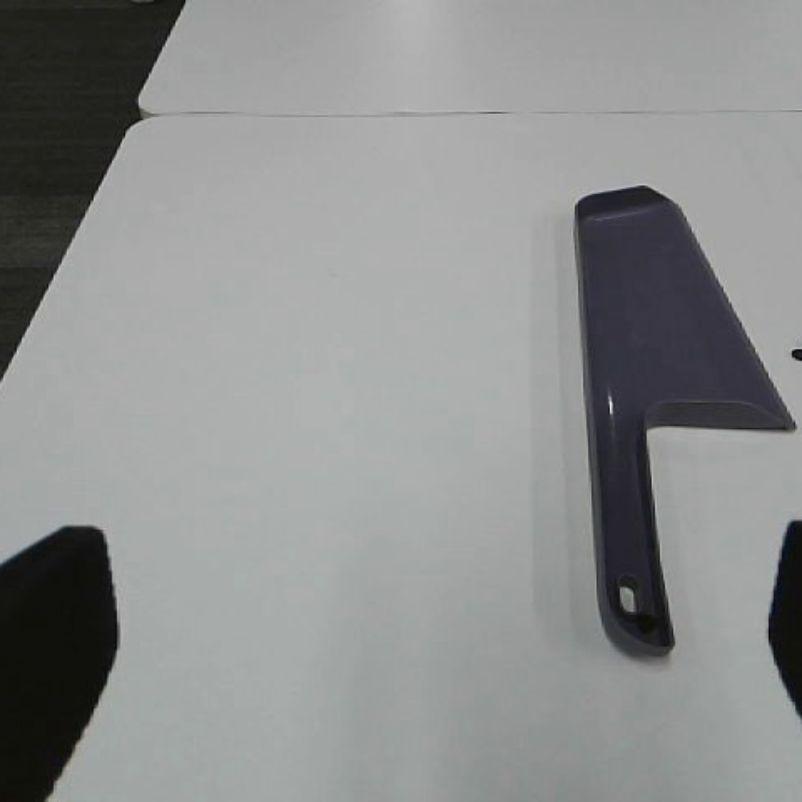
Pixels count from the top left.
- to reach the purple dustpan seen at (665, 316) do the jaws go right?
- Yes
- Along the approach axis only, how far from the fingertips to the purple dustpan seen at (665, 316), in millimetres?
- 380 millimetres
